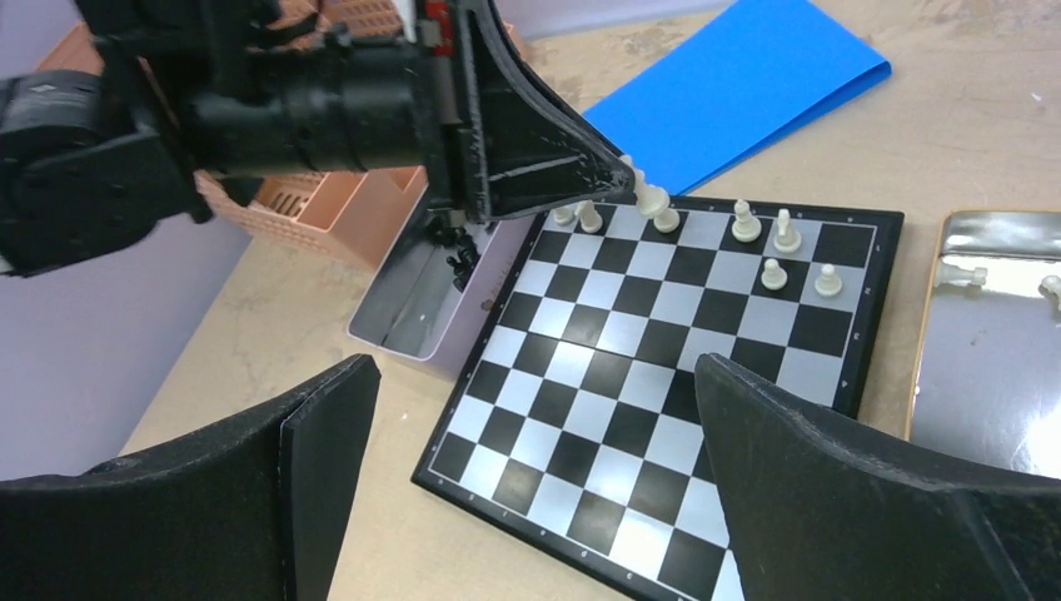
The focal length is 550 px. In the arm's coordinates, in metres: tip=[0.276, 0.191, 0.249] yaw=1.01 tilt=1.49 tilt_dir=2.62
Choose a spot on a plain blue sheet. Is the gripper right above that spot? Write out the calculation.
Plain blue sheet: at (771, 65)
Where the gripper would land: (712, 522)
Gap right in the picture ~ 0.114 m
Gap up in the picture ~ 0.353 m
Picture right, in the arm's axes = (cos(yaw), sin(yaw)) = (cos(1.01), sin(1.01)) = (0.532, 0.847)
Picture up, in the arm's axes = (-sin(yaw), cos(yaw)) = (-0.847, 0.532)
Move = gap right * picture right + gap up * picture up = 0.114 * (0.532, 0.847) + 0.353 * (-0.847, 0.532) = (-0.238, 0.284) m
Goal = tip + move = (0.276, 0.191) + (-0.238, 0.284) = (0.038, 0.475) m
Distance to move = sqrt((-0.238)**2 + 0.284**2) = 0.371 m
Lined up (within 0.02 m)? 0.371 >= 0.02, so no
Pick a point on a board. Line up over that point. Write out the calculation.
Board: at (564, 453)
Where the gripper would land: (712, 522)
Gap right in the picture ~ -0.092 m
Gap up in the picture ~ 0.054 m
Picture right, in the arm's axes = (cos(yaw), sin(yaw)) = (cos(1.01), sin(1.01)) = (0.532, 0.847)
Picture up, in the arm's axes = (-sin(yaw), cos(yaw)) = (-0.847, 0.532)
Move = gap right * picture right + gap up * picture up = -0.092 * (0.532, 0.847) + 0.054 * (-0.847, 0.532) = (-0.095, -0.049) m
Goal = tip + move = (0.276, 0.191) + (-0.095, -0.049) = (0.181, 0.142) m
Distance to move = sqrt((-0.095)**2 + (-0.049)**2) = 0.107 m
Lined up to begin with (within 0.02 m)? 0.107 >= 0.02, so no
